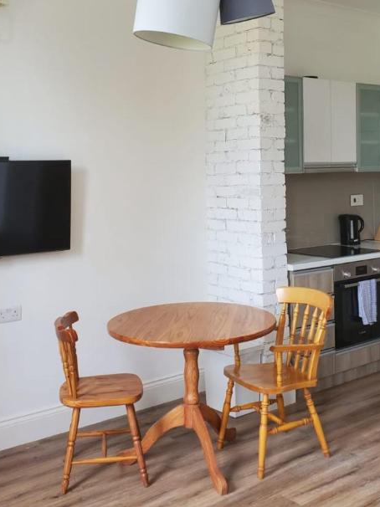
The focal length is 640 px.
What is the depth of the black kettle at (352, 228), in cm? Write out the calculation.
Edges: (351, 213), (351, 246)
True size ≈ 27.9 cm
Apparent size = 246 − 213 = 33 px
Depth = focal length × true size ÷ apparent size = 640 × 27.9 ÷ 33 = 541.1 cm
